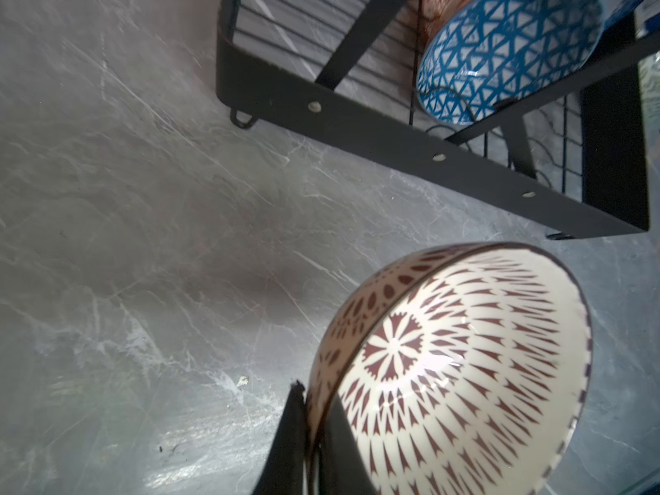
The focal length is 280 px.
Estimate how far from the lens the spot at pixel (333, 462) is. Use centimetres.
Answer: The camera is 6.3 cm from the spot at pixel (333, 462).
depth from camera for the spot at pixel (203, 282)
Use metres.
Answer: Close to 0.181 m.
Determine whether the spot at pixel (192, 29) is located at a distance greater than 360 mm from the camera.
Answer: nope
